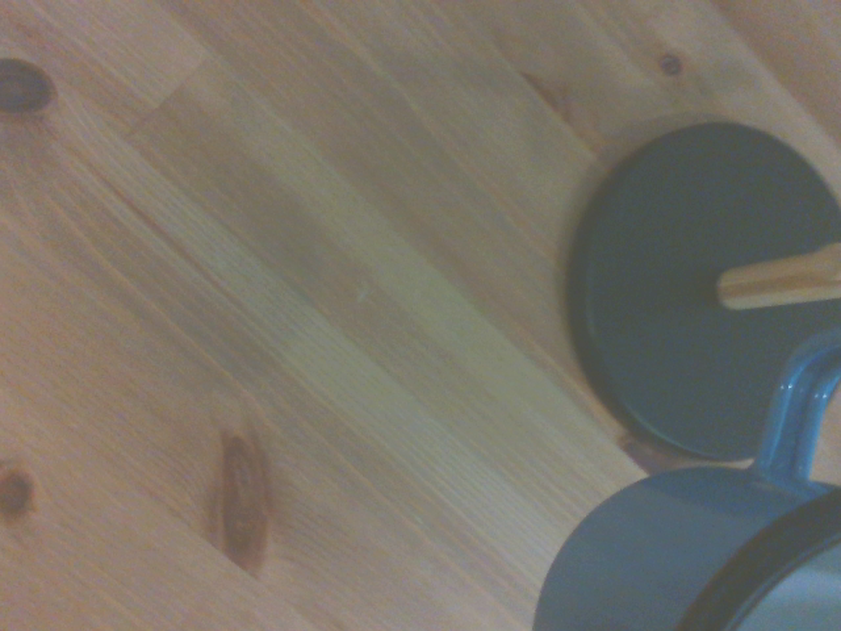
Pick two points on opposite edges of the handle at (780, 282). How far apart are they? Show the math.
Real span: about 1.8 cm
Edge pixels: (778, 261), (783, 304)
Span in pixels = sqrt((783 - 778)^2 + (304 - 261)^2) = 43 px
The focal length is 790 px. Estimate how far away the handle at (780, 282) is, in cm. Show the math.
Distance = focal length * real span / span in pixels = 790 * 1.8 / 43 = 33.1 cm
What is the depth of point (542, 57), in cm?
35.2
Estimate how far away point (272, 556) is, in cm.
30.4
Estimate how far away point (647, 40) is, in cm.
37.1
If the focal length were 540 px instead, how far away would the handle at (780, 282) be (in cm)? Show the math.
Distance = focal length * real span / span in pixels = 540 * 1.8 / 43 = 22.6 cm
